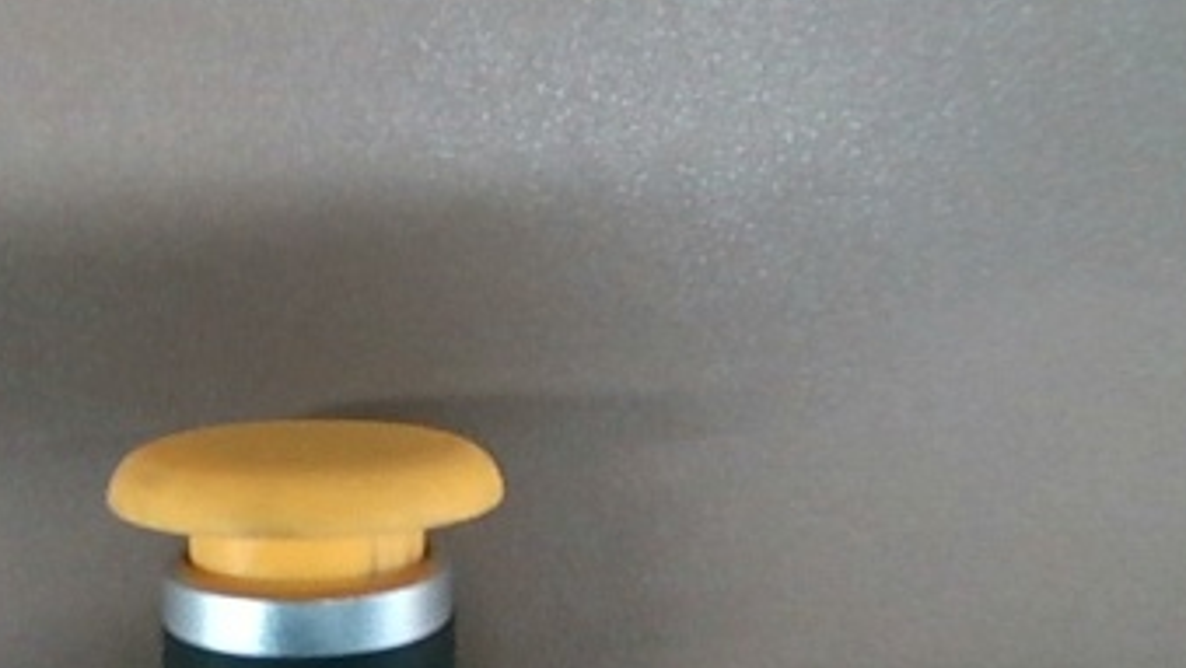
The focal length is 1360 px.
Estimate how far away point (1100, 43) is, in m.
0.158
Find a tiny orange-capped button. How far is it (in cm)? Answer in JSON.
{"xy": [285, 505], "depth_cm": 13.2}
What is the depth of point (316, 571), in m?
0.135
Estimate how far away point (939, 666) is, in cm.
16.5
